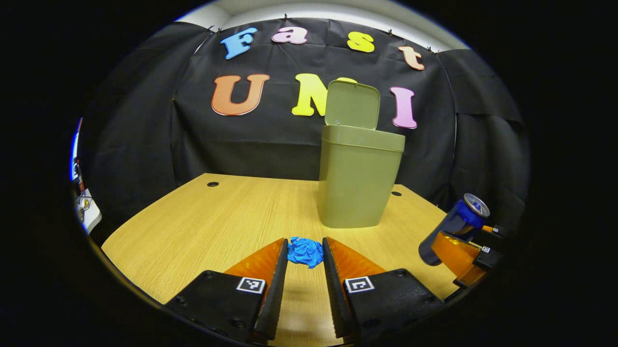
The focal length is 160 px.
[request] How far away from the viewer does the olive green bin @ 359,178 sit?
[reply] approx. 32 centimetres
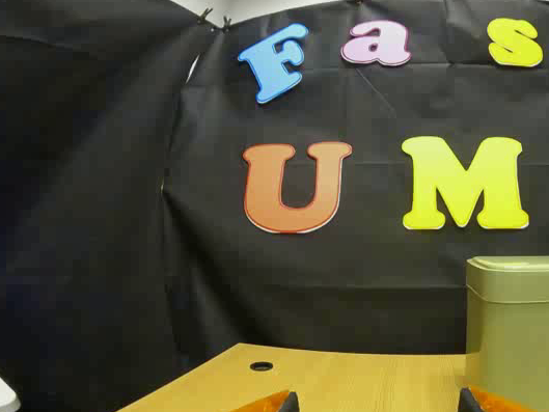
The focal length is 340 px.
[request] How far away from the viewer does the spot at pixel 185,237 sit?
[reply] approx. 94 centimetres
